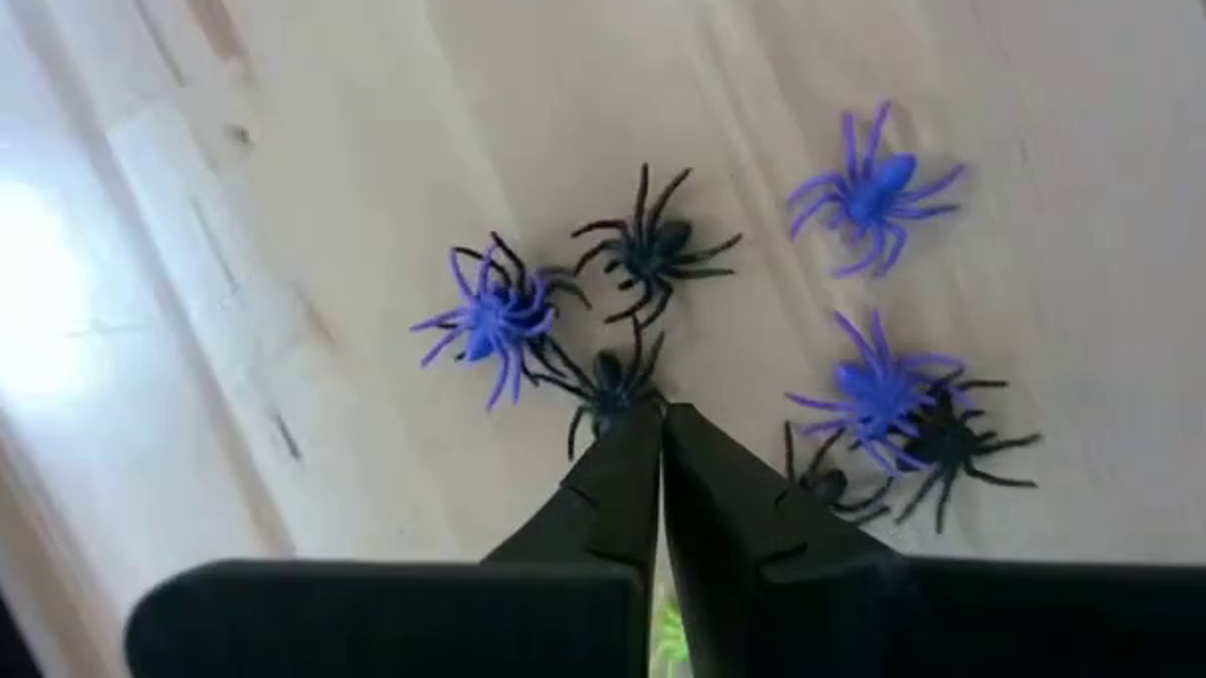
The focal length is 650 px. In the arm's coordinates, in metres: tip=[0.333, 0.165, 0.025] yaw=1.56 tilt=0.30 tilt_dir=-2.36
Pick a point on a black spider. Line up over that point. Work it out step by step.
Black spider: at (604, 383)
Where the gripper would land: (683, 392)
Gap right in the picture: about -0.017 m
Gap up in the picture: about 0.002 m
Picture right, in the arm's axes = (cos(yaw), sin(yaw)) = (cos(1.56), sin(1.56)) = (0.011, 1.000)
Picture up, in the arm's axes = (-sin(yaw), cos(yaw)) = (-1.000, 0.011)
Move = gap right * picture right + gap up * picture up = -0.017 * (0.011, 1.000) + 0.002 * (-1.000, 0.011) = (-0.002, -0.017) m
Goal = tip + move = (0.333, 0.165) + (-0.002, -0.017) = (0.331, 0.148) m
Length of the move = sqrt((-0.002)^2 + (-0.017)^2) = 0.017 m
Lined up already (within 0.02 m)? 0.017 < 0.02, so yes
